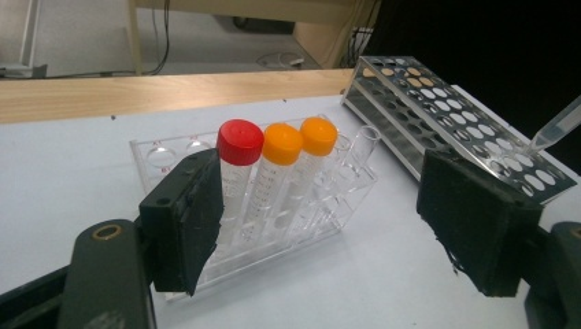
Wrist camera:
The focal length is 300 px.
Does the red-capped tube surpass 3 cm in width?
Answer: no
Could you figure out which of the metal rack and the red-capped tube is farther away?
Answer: The metal rack is further.
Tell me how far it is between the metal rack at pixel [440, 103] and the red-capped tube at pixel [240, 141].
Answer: I get 28.8 cm.
